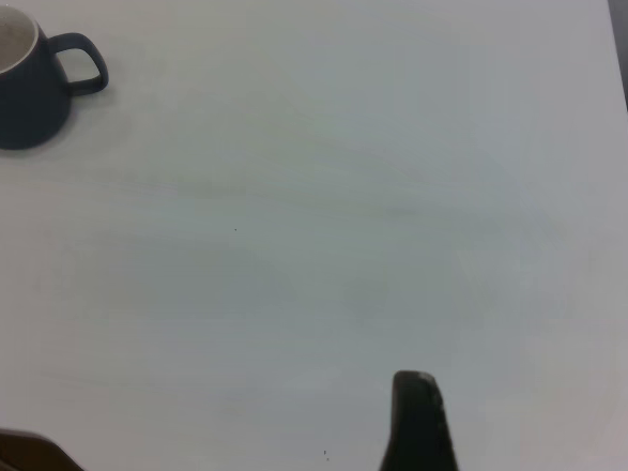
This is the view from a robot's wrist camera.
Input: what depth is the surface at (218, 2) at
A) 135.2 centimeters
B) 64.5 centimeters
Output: B) 64.5 centimeters
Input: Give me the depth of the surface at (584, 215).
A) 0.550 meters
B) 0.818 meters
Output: A) 0.550 meters
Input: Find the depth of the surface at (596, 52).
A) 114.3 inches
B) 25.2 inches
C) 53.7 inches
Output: B) 25.2 inches
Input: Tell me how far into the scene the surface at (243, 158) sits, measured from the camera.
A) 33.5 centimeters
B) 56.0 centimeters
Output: B) 56.0 centimeters
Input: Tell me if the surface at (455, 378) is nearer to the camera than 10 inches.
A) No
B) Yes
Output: A) No
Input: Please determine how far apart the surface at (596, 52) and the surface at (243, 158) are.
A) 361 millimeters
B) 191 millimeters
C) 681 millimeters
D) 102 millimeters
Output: A) 361 millimeters
